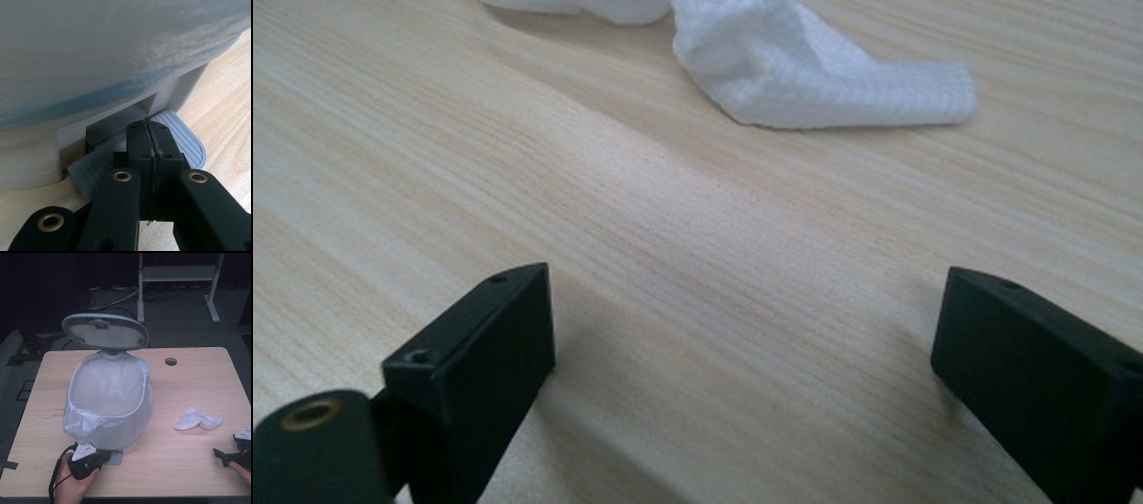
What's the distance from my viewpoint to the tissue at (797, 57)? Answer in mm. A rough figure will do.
~121 millimetres
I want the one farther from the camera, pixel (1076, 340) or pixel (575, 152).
Pixel (575, 152)
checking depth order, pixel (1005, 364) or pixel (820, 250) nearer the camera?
Pixel (1005, 364)
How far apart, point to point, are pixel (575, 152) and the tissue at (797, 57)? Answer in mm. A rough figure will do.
~66 millimetres
